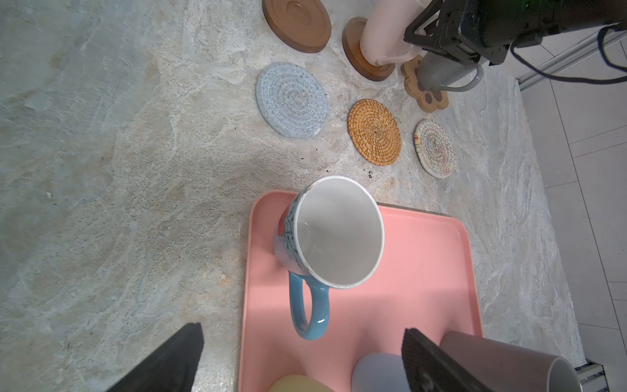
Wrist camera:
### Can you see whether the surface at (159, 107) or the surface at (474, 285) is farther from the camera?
The surface at (474, 285)

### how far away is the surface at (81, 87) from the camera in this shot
8.3 inches

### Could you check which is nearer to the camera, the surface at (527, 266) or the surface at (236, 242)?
The surface at (236, 242)

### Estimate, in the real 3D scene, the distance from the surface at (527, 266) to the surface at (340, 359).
19.5 inches

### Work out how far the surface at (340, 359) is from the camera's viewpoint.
10.2 inches

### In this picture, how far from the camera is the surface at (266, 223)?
10.0 inches

